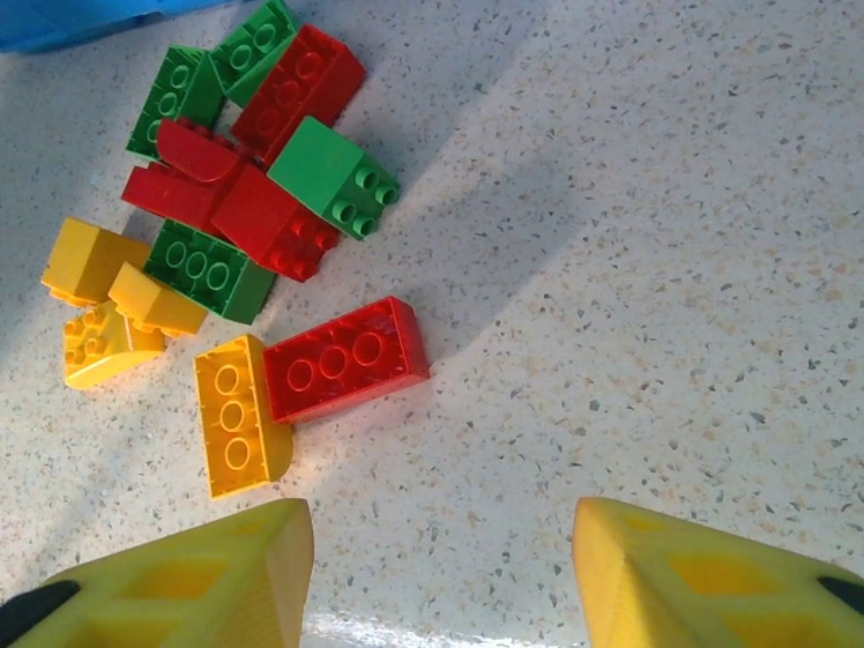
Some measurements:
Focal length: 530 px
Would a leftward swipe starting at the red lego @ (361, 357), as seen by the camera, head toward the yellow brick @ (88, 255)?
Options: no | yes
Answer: yes
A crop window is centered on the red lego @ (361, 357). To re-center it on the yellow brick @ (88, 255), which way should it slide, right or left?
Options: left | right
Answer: left
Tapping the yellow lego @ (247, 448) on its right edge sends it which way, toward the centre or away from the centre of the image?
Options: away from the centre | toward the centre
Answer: away from the centre
